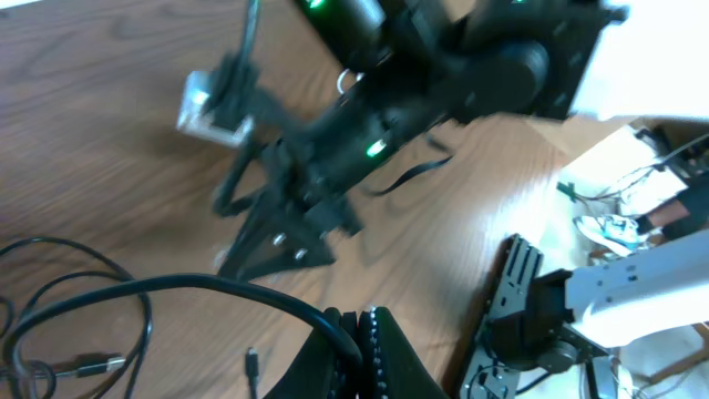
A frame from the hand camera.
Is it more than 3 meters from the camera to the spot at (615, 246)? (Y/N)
N
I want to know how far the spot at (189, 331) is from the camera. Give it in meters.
Around 0.361 meters
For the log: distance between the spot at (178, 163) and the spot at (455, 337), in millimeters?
Around 425 millimeters
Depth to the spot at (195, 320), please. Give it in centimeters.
Around 36.8 centimeters
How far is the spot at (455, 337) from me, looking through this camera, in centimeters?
Around 48.3 centimeters
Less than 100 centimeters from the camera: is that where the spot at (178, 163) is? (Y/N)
Y
